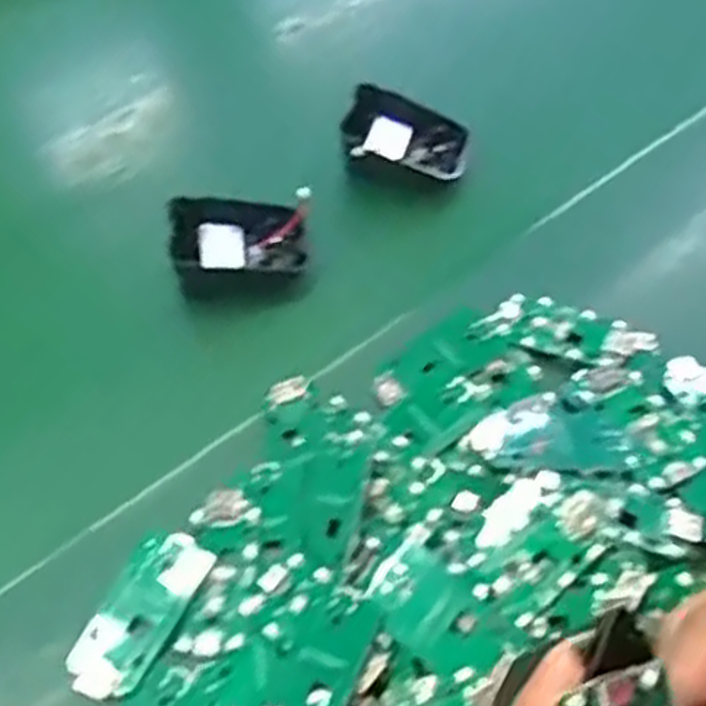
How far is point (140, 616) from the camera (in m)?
0.388
